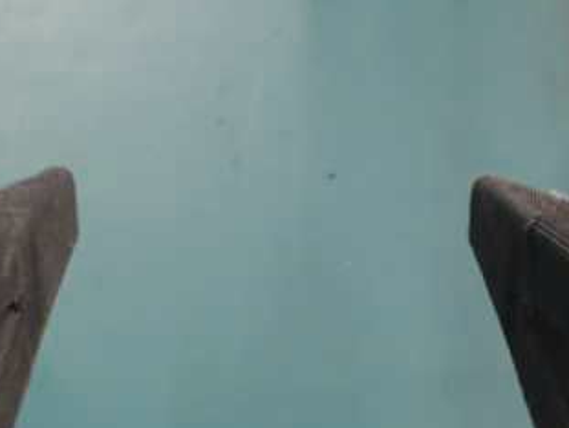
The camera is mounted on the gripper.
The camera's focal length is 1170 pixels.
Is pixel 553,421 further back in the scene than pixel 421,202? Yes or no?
No.
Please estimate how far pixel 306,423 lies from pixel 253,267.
1.7 in.
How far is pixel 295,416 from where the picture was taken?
10.6 in.
